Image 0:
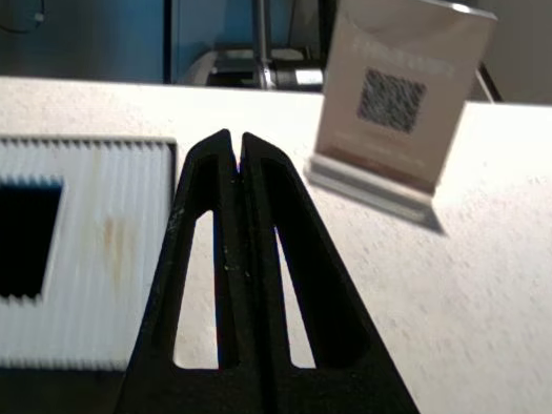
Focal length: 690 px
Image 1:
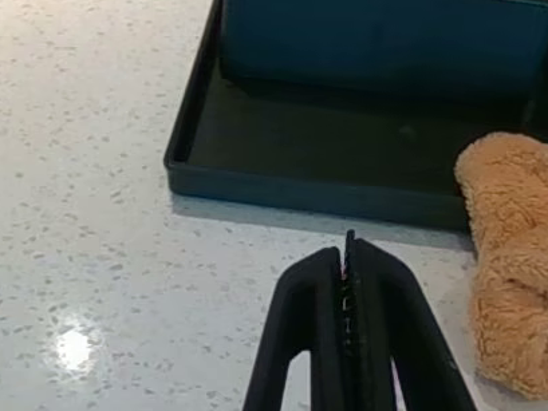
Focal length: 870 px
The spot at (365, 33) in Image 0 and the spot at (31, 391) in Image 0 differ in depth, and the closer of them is the spot at (31, 391) in Image 0.
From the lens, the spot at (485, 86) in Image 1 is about 431 mm away.
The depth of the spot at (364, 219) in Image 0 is 529 mm.
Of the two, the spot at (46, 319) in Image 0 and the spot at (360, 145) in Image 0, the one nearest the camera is the spot at (46, 319) in Image 0.
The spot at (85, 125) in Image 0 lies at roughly 576 mm from the camera.
